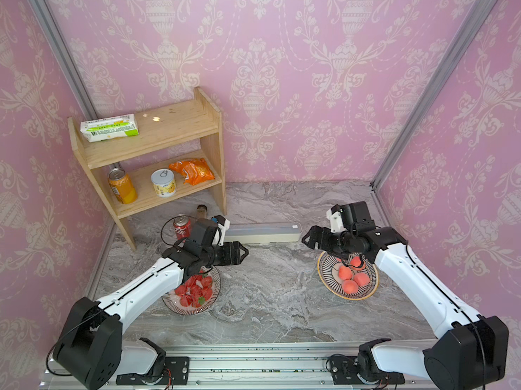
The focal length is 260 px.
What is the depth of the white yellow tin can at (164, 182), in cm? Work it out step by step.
True size ≈ 9.7 cm
Edges: (164, 168), (164, 197)
Size in pixels = 197 - 168 = 29 px
Distance = focal length * true size / size in pixels = 260 * 9.7 / 29 = 87.0 cm
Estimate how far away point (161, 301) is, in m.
0.891
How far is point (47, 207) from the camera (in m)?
0.777
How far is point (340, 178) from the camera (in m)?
1.247
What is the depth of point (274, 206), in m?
1.148
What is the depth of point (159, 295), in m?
0.542
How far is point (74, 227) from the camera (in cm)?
91.6
